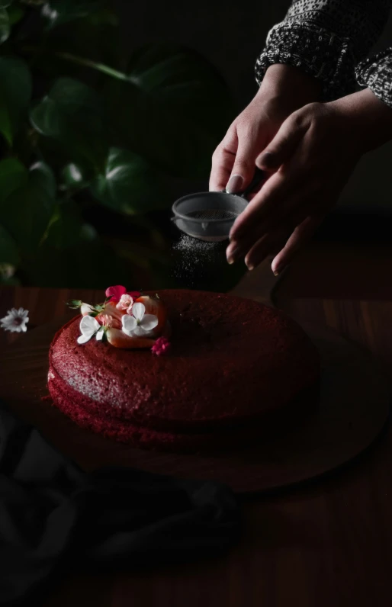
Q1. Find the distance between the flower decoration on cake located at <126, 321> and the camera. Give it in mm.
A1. Approximately 1025 mm.

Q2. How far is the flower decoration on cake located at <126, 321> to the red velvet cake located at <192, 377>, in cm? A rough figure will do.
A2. Approximately 8 cm.

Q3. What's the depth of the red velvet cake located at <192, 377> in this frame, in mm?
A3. Approximately 1001 mm.

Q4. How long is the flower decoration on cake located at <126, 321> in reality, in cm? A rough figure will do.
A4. Approximately 9 cm.

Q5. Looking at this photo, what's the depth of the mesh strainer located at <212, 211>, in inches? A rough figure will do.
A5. Approximately 42 in.

